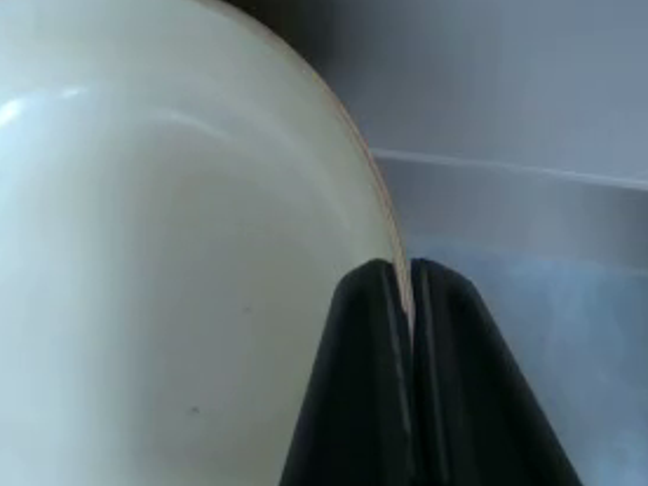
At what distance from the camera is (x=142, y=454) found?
16.4 centimetres

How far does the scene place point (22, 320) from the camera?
0.568 feet

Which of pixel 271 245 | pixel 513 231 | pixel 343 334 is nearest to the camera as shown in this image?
pixel 343 334

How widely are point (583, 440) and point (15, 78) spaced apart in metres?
0.850

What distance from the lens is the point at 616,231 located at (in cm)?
79.9

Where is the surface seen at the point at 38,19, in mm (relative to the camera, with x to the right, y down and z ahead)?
(-58, -45, 162)

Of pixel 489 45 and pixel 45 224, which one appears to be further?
pixel 489 45

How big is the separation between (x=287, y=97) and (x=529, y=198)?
0.722 meters

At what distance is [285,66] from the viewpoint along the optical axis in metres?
0.142

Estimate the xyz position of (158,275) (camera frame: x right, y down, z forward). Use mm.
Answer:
(-36, 7, 168)

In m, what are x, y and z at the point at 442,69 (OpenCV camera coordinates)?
(0.092, -0.133, 0.605)

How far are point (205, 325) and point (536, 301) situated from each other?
2.702ft

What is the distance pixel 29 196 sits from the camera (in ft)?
0.575

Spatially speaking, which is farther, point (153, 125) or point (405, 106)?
point (405, 106)

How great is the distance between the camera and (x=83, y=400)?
168 millimetres

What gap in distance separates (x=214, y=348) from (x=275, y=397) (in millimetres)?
17

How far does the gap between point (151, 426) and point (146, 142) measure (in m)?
0.061

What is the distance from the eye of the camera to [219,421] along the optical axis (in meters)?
0.160

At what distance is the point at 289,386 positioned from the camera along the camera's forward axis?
155 millimetres

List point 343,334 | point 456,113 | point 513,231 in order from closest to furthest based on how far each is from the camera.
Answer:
point 343,334 → point 456,113 → point 513,231

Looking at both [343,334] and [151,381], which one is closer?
[343,334]

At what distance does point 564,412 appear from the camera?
0.900 metres

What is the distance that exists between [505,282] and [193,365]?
82.6 centimetres
